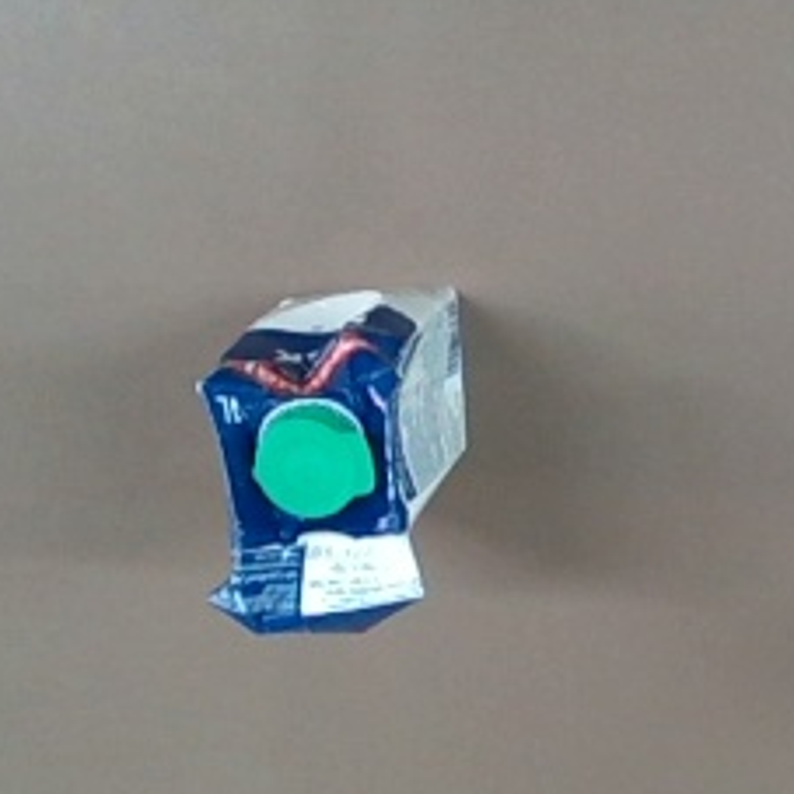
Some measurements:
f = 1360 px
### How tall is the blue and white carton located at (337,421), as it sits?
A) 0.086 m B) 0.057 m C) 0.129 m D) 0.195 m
D)

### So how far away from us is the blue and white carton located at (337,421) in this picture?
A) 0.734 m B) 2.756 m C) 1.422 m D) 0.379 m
D)

